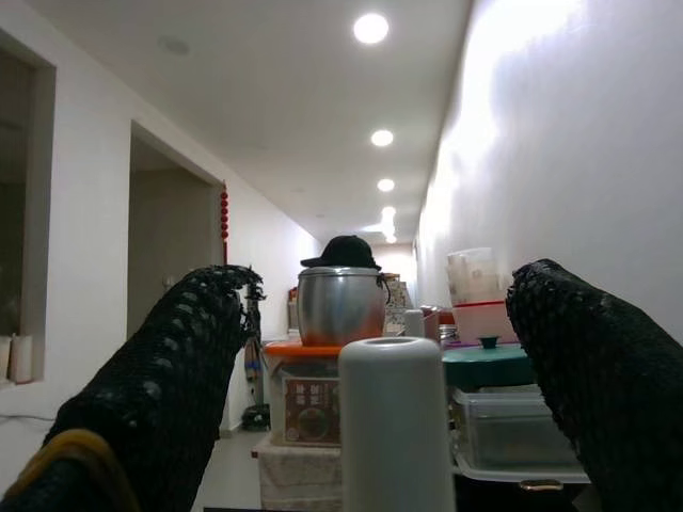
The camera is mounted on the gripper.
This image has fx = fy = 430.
Question: i need the depth for the surface at x=313, y=317
Answer: approx. 1.33 meters

Question: Camera-to-surface at x=665, y=366 range?
Answer: approx. 0.06 meters

Question: Which is the closer of the two, the surface at x=301, y=460 or the surface at x=626, y=417?
Answer: the surface at x=626, y=417

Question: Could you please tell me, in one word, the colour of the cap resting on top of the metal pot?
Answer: Black

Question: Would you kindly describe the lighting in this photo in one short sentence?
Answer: The room is lit by a row of bright ceiling lights, which cast a strong glare on the right-hand wall.

Question: Let me know the depth of the steel pot at x=343, y=304.
Answer: approx. 1.30 meters

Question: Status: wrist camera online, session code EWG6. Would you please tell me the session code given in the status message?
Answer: The session code is EWG6.

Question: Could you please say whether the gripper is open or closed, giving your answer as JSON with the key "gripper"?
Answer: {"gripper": "open"}

